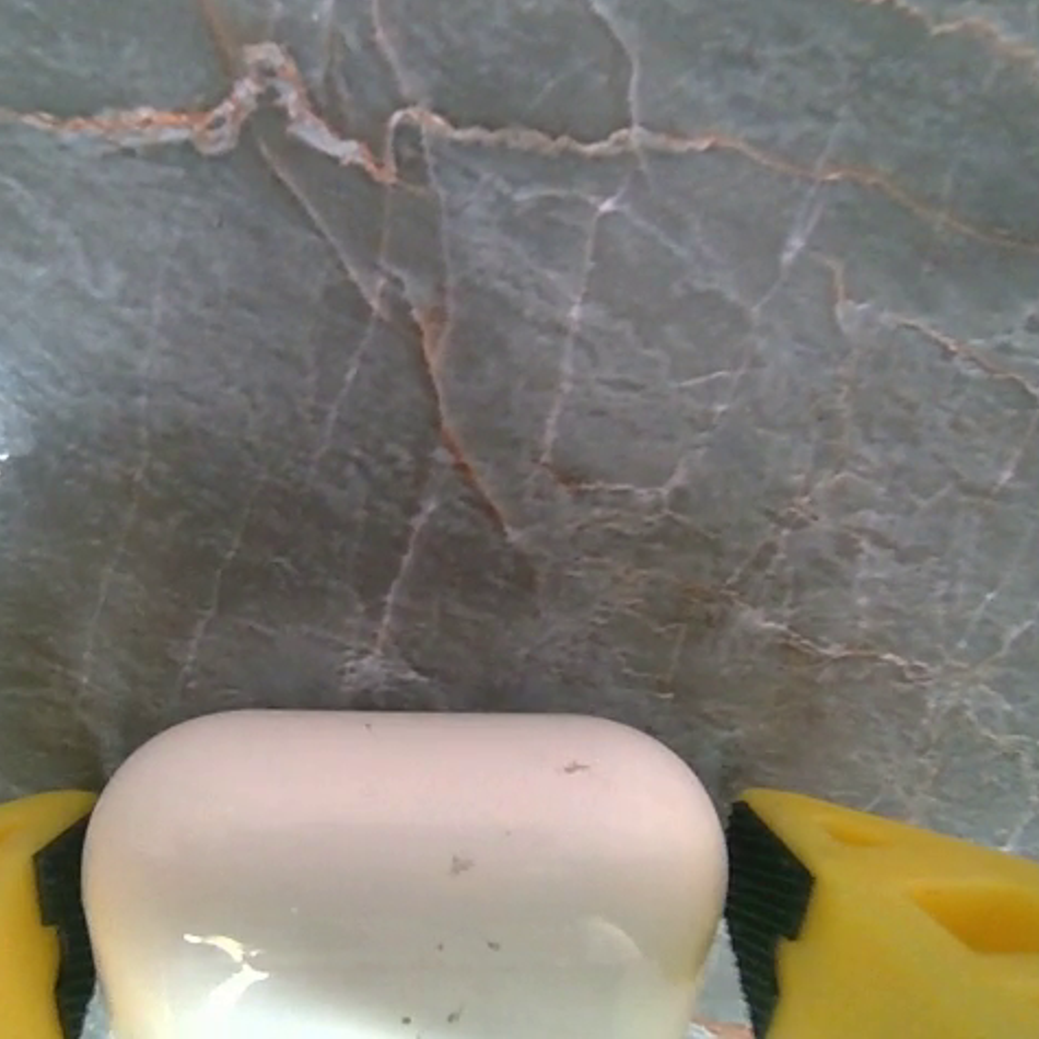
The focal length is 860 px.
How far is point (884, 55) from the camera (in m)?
0.067
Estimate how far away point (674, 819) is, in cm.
7.7
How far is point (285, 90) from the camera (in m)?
0.067
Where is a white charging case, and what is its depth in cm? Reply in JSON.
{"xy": [331, 873], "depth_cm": 7.3}
